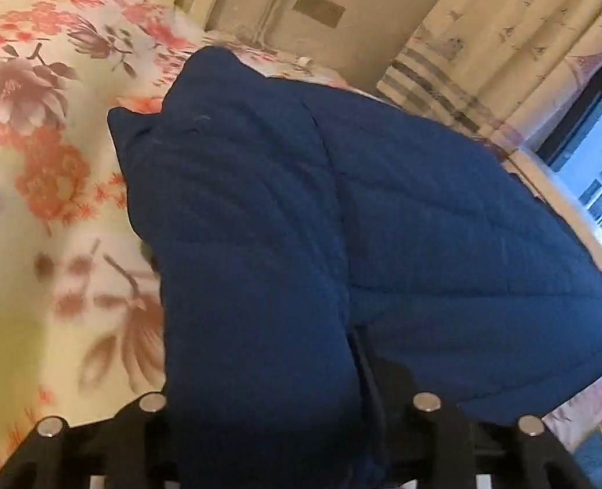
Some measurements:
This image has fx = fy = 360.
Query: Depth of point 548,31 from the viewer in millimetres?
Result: 652 millimetres
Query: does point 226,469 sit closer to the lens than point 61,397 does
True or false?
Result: True
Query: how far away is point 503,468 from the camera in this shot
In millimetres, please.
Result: 63 millimetres
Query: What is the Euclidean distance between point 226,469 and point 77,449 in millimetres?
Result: 37 millimetres
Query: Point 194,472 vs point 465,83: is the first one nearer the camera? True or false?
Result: True
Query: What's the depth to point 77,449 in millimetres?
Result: 63 millimetres
